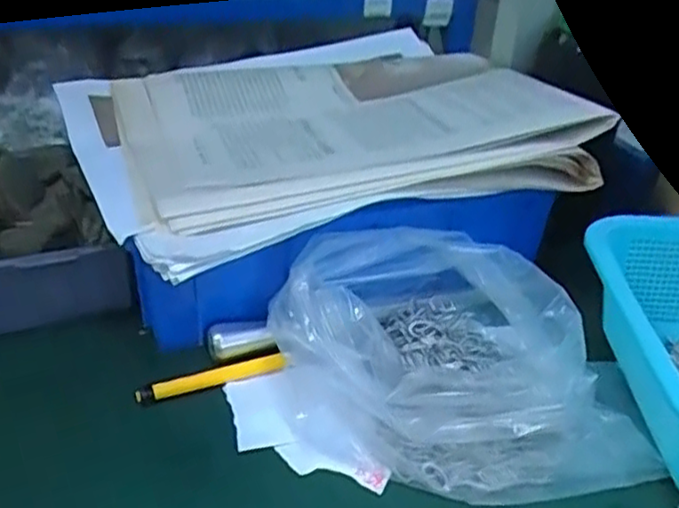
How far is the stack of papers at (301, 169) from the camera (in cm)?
45.0
